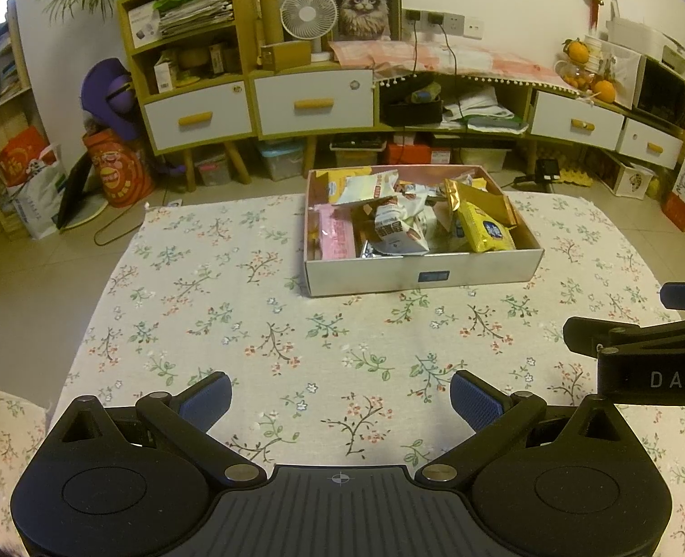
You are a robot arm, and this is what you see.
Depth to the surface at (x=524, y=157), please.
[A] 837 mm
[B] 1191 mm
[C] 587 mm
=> B
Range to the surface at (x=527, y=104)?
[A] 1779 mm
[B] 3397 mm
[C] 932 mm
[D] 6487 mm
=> C
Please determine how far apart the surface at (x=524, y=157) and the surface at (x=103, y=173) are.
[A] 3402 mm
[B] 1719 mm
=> B
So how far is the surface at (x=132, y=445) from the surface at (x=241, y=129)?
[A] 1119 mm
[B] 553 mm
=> A
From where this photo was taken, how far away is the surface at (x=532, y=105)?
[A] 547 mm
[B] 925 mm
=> B
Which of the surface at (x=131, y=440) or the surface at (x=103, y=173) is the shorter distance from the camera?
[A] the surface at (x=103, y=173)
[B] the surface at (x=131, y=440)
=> B
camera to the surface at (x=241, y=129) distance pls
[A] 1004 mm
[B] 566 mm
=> A
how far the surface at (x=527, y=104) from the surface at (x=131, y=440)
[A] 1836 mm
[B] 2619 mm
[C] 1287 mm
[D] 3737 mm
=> C
